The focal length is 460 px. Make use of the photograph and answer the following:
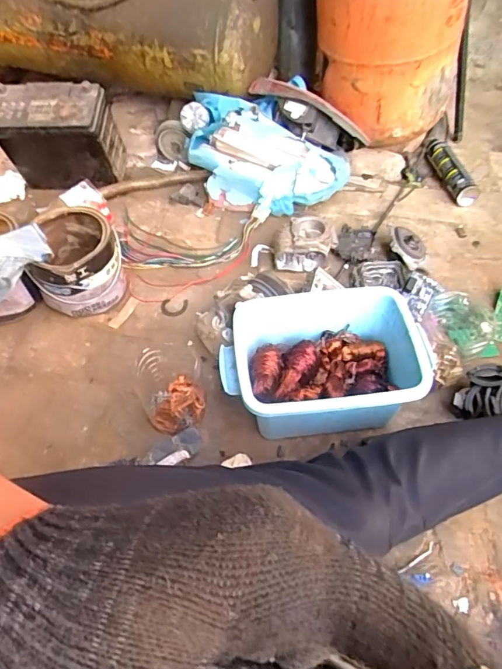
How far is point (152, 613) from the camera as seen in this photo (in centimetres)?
10.5

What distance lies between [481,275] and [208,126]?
2.175 feet

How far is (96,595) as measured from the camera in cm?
11.0

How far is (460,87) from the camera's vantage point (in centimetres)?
108.7

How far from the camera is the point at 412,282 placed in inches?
33.91

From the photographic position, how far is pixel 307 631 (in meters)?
0.10

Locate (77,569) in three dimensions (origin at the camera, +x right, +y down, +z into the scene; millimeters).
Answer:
(-44, 59, 116)

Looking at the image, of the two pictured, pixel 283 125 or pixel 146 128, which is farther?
pixel 146 128

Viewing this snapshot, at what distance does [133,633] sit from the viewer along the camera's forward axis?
105 millimetres

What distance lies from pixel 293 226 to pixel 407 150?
1.314ft

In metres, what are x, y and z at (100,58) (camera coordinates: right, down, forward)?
(-0.361, -0.664, 1.112)

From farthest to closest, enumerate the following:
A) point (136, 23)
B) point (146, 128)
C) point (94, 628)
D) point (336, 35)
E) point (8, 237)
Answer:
point (146, 128)
point (136, 23)
point (336, 35)
point (8, 237)
point (94, 628)

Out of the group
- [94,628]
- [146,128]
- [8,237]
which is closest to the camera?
[94,628]

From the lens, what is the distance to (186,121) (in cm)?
109.2

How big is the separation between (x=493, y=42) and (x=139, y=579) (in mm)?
1490

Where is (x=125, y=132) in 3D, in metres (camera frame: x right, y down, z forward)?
(-0.354, -0.572, 1.309)

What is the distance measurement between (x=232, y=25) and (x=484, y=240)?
2.265 ft

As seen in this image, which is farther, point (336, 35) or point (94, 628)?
point (336, 35)

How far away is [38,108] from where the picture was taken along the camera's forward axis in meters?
1.01

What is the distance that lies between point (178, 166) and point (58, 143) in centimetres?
30.2

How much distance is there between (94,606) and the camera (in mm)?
109

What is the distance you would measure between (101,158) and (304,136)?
46.3 centimetres

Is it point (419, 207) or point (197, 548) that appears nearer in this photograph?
point (197, 548)
